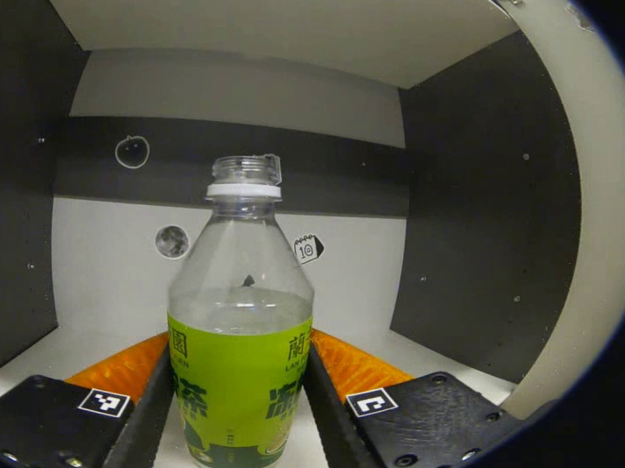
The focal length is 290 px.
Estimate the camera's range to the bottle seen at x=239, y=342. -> 0.092 m
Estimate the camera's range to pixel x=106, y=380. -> 0.075 m
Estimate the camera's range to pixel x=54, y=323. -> 0.227 m
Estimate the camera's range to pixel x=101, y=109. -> 0.227 m
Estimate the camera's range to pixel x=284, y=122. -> 0.312 m
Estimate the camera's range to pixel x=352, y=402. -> 0.077 m
